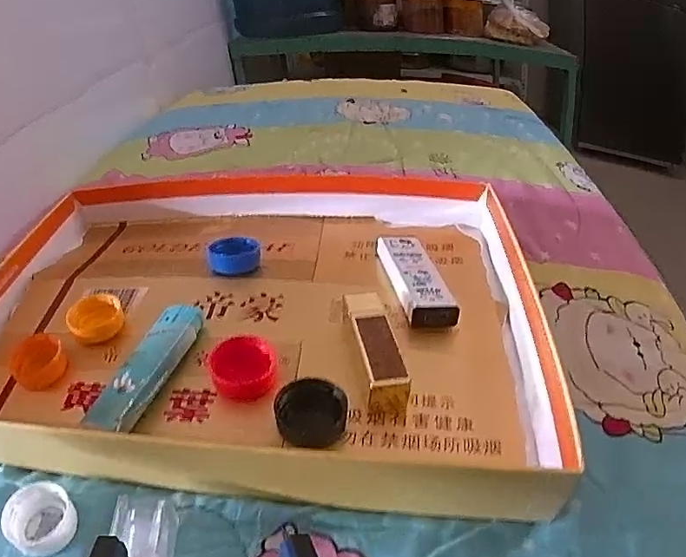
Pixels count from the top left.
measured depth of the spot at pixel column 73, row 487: 18.5 cm
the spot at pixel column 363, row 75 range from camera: 191.8 cm
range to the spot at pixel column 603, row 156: 210.3 cm
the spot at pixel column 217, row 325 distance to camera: 26.5 cm
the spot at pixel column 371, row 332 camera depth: 23.6 cm
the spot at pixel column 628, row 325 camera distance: 28.5 cm
